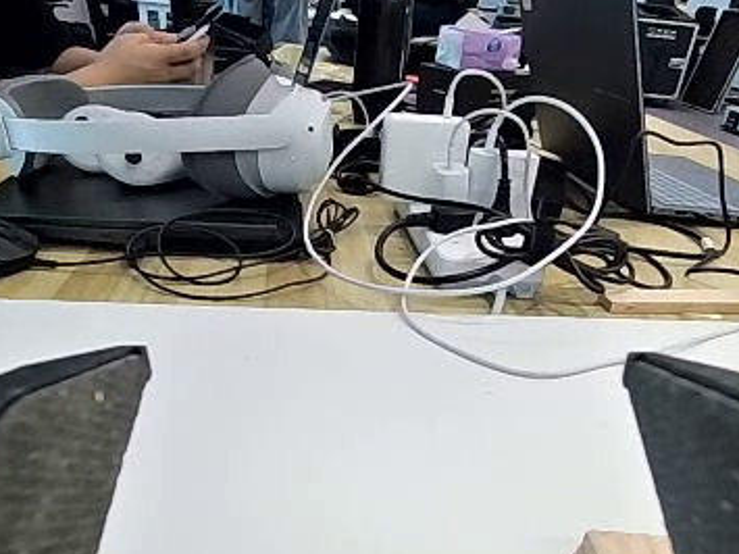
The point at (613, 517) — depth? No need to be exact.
The point at (613, 517) sits about 26 cm away.
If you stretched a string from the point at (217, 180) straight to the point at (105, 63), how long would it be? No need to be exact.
roughly 38 cm
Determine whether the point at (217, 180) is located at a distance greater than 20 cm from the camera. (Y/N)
Y
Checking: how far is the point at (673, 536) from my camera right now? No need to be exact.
I'd say 8 cm.
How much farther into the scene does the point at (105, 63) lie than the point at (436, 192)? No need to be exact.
The point at (105, 63) is 24 cm farther back.
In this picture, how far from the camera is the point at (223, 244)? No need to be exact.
Its depth is about 49 cm.
